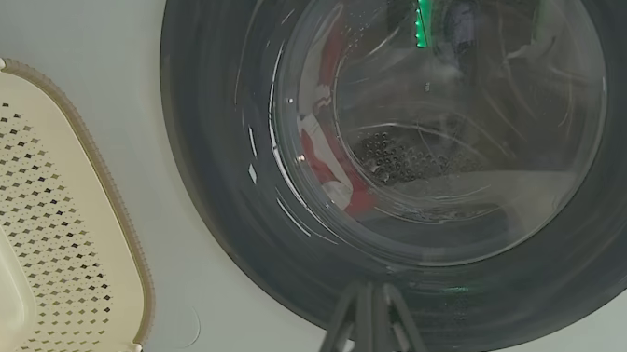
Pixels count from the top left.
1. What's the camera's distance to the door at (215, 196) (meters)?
0.437
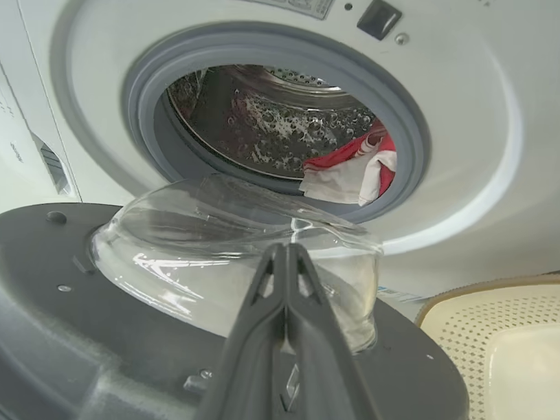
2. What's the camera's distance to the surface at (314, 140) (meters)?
0.597
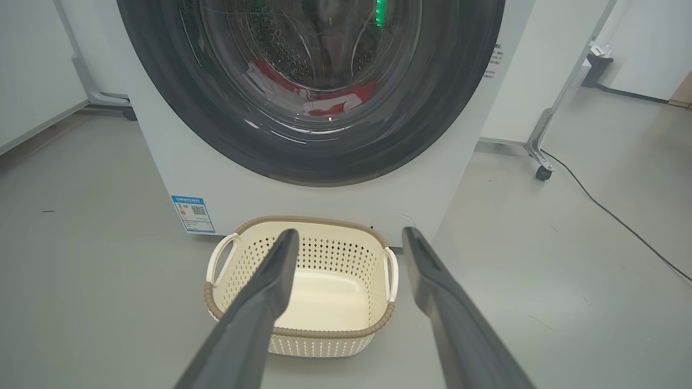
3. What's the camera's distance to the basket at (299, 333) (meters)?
0.342
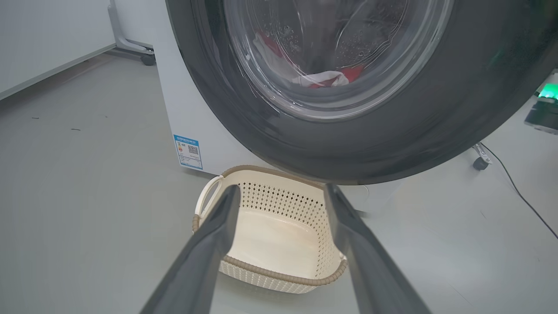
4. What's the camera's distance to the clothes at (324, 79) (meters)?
0.398
